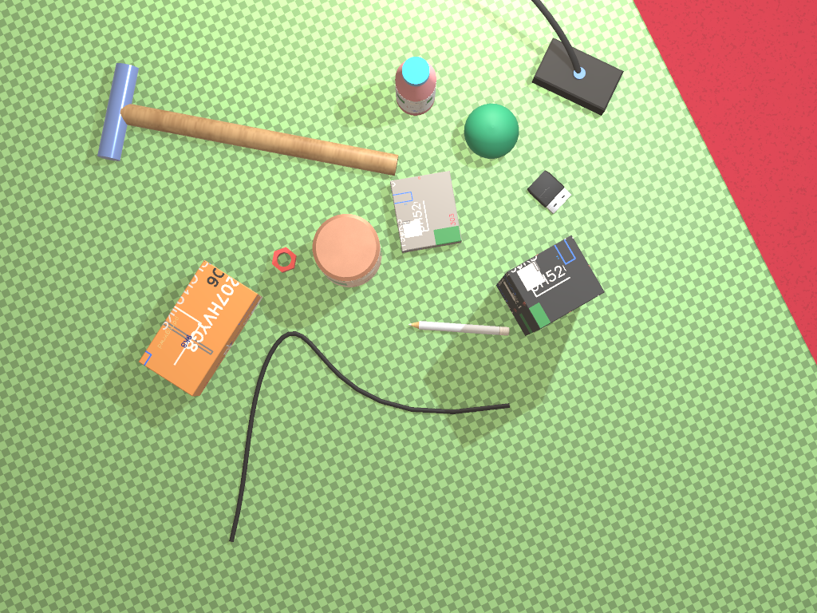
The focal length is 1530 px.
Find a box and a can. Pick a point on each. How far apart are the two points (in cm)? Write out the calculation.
Box: at (200, 329), depth: about 171.1 cm
Can: at (347, 250), depth: about 167.0 cm
Difference across the image: about 18.7 cm
Depth difference = 171.1 - 167.0 = 4.1 cm
Total distance = sqrt(difference across the image^2 + depth difference^2) = sqrt(18.7^2 + 4.1^2) = 19.1 cm
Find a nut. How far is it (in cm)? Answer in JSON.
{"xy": [277, 255], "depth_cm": 176.6}
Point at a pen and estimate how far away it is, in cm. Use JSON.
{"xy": [461, 328], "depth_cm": 176.5}
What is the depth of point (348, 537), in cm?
176.2
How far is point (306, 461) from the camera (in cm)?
176.7
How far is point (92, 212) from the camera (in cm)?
178.3
